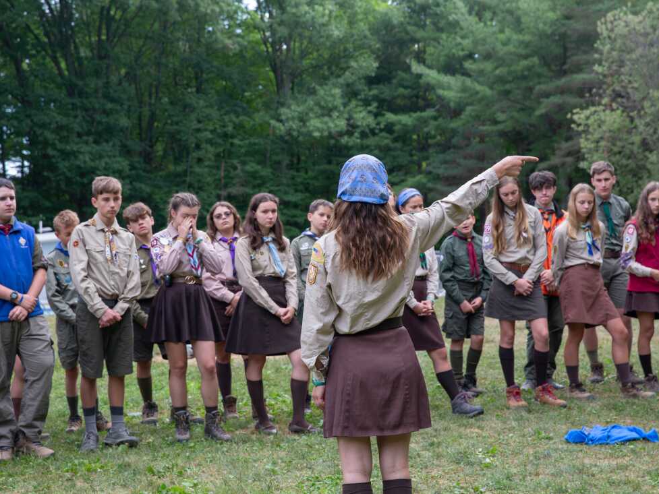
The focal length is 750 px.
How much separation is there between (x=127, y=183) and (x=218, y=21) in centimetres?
831

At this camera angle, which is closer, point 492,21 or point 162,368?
point 162,368

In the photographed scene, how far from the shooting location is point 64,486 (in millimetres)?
5057

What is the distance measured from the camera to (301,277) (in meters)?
7.84

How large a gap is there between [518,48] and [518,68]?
108cm

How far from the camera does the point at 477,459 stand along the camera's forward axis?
5.41 m

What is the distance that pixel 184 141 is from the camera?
3364cm

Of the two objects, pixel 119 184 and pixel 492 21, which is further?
pixel 492 21

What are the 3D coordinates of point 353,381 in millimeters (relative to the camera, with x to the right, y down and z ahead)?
(109, 622, 3475)

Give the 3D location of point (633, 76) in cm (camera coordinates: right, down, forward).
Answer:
(990, -557, 2461)

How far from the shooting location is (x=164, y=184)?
33.1 m

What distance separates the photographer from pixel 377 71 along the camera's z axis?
37.4m

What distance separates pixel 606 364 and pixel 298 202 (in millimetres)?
26015

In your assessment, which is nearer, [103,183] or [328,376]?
[328,376]

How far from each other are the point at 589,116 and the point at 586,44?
14.8 feet

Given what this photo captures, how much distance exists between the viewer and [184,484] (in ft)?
16.3

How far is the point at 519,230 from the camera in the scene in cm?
714

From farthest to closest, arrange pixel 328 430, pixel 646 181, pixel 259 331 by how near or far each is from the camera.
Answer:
pixel 646 181
pixel 259 331
pixel 328 430

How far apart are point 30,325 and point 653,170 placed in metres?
22.1

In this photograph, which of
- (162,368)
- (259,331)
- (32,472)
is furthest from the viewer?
(162,368)

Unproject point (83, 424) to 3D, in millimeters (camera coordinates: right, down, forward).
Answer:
(-2324, 1685, 7126)

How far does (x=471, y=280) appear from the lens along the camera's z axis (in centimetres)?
804

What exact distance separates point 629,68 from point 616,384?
1918 centimetres
